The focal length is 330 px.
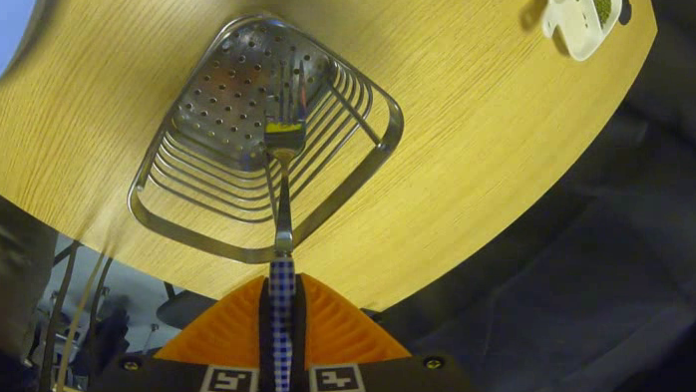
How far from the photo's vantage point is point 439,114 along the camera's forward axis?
0.814 ft

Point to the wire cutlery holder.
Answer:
(253,135)

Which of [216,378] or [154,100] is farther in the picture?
[154,100]

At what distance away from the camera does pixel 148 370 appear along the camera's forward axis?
0.205 feet

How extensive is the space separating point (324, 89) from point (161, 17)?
0.119 meters

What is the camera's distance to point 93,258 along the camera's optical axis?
3.196ft

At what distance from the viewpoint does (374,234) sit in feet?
1.073

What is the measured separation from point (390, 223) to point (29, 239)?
496 millimetres

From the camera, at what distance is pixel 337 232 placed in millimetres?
309

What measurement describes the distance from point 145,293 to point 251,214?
128.9 centimetres

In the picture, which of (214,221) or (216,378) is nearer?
(216,378)

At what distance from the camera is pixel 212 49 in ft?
0.532

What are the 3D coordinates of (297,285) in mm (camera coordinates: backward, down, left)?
(-133, 44, 20)

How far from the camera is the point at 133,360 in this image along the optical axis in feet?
0.212

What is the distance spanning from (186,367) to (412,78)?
0.230m

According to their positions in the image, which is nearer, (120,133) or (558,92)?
(120,133)

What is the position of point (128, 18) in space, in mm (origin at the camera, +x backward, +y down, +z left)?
(-131, -117, 125)

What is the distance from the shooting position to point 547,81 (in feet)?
0.853

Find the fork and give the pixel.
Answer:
[283, 180]
